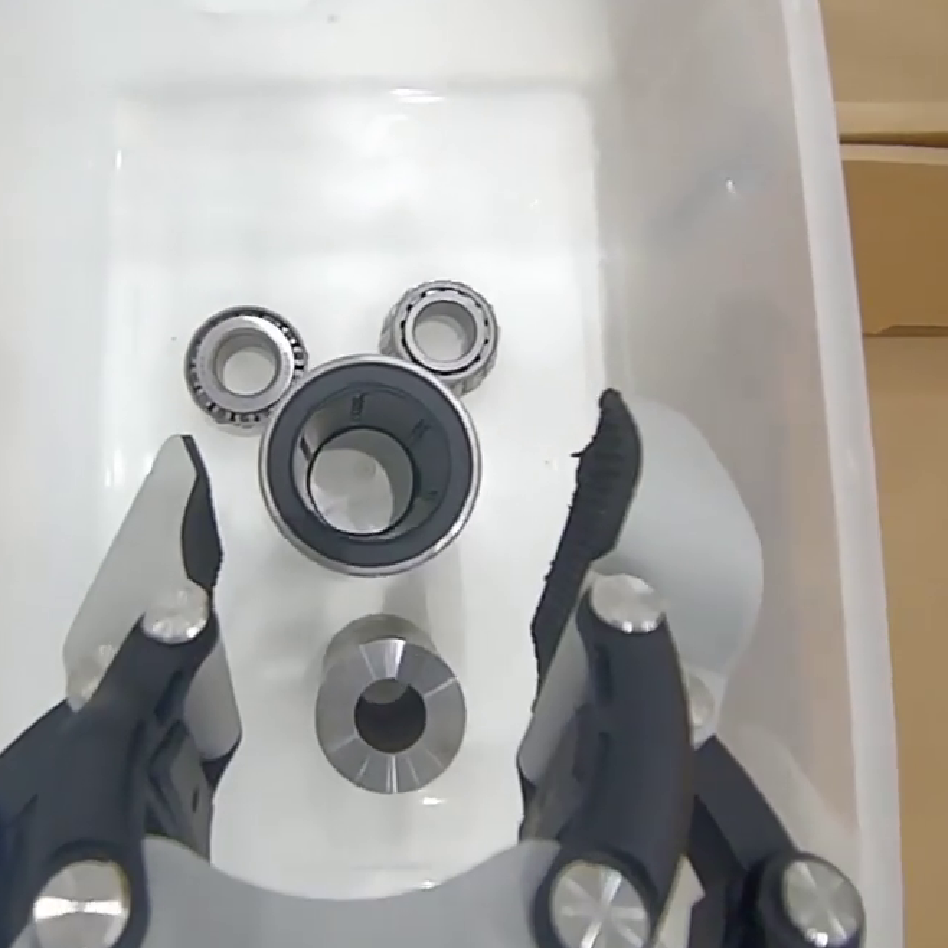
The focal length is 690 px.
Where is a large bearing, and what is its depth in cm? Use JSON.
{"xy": [340, 483], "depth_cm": 22.3}
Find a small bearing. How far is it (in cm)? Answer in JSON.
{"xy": [244, 356], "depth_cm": 22.0}
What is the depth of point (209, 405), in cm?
21.2
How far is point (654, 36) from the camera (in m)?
0.20
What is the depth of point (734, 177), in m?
0.16
